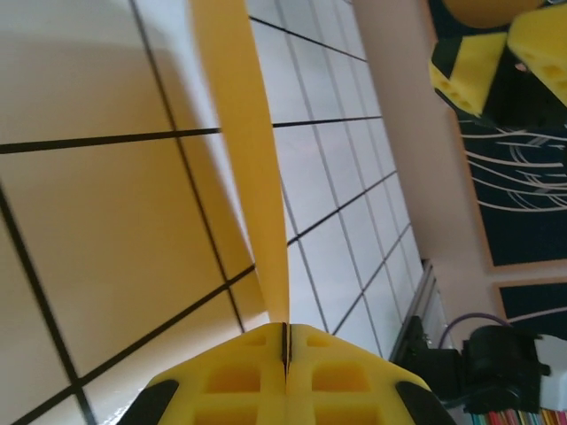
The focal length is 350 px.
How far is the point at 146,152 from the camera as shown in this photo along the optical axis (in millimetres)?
194

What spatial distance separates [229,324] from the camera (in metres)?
0.221

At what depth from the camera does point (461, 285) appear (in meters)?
0.715

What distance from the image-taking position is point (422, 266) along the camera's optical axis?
2.154 ft

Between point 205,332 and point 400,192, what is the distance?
51.1 centimetres

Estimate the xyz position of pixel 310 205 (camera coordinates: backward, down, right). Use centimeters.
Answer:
(-34.0, -0.8, 2.8)

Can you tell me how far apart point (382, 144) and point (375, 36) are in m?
0.240

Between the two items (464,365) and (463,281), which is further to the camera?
(463,281)

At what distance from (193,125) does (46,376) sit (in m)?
0.157

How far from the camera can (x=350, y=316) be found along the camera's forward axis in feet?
1.195

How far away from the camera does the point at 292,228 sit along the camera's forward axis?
30.5cm

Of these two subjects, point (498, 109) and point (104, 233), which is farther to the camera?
point (498, 109)

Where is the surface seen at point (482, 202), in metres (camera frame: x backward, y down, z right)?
(-0.662, -0.023, 0.381)

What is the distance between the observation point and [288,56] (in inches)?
14.34

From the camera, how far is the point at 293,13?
1.300ft

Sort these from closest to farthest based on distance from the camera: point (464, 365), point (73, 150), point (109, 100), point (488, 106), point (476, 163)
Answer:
1. point (73, 150)
2. point (109, 100)
3. point (488, 106)
4. point (464, 365)
5. point (476, 163)

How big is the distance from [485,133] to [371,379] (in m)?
0.692
